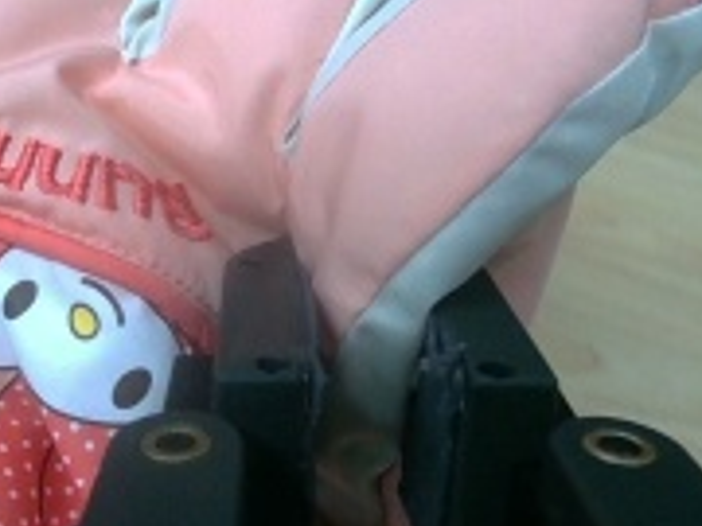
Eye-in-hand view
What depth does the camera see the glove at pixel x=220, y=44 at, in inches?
3.6
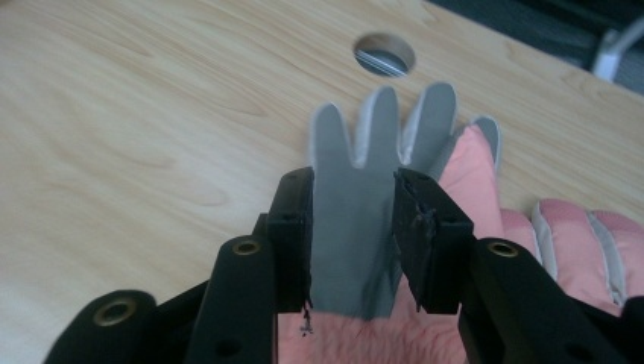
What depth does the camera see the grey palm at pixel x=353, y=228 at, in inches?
6.1
